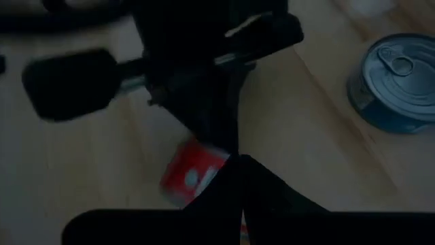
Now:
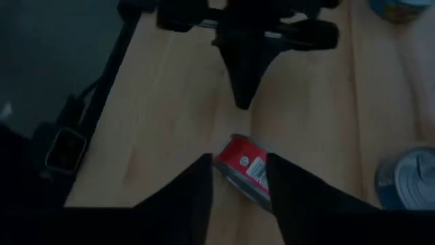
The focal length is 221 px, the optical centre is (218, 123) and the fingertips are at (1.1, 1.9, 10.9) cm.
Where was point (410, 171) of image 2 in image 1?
[380, 72]
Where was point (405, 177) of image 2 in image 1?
[378, 79]
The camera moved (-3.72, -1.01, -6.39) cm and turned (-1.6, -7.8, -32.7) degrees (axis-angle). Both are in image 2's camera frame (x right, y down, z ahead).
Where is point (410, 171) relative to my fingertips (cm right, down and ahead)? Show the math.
Match in image 1: (380, 72)
Lens distortion: small
Without the rotation = (380, 72) rotated by (1.6, 7.8, 32.7) degrees = (435, 176)
Shift in x = 435 - 410 = 25 px
Pixels from centre = 435 - 218 = 217 px
Depth = (focal length × move right - pixels from centre × move ahead) / shift = (221 × (-3.72) - 217 × (-6.39)) / 25 = (-822.12 - (-1386.63)) / 25 = 564.51 / 25 = 22.6 cm
Right of the camera ≈ 19.9 cm
Down from the camera ≈ 5.0 cm
From the fingertips = (right, down, depth) - fingertips = (19.9, 5.0, 22.6) - (1.1, 1.9, 10.9) = (18.8, 3.1, 11.7) cm
Between the fingers? no
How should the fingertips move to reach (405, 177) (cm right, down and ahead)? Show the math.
Match in image 1: (378, 79)
Lens distortion: small
Without the rotation = (378, 79) rotated by (1.6, 7.8, 32.7) degrees = (428, 181)
Shift in x = 428 - 405 = 23 px
Pixels from centre = 428 - 218 = 210 px
Depth = (focal length × move right - pixels from centre × move ahead) / shift = (221 × (-3.72) - 210 × (-6.39)) / 23 = (-822.12 - (-1341.9)) / 23 = 519.78 / 23 = 22.6 cm
Right of the camera ≈ 19.4 cm
Down from the camera ≈ 5.6 cm
From the fingertips = (right, down, depth) - fingertips = (19.4, 5.6, 22.6) - (1.1, 1.9, 10.9) = (18.3, 3.7, 11.7) cm
Between the fingers? no
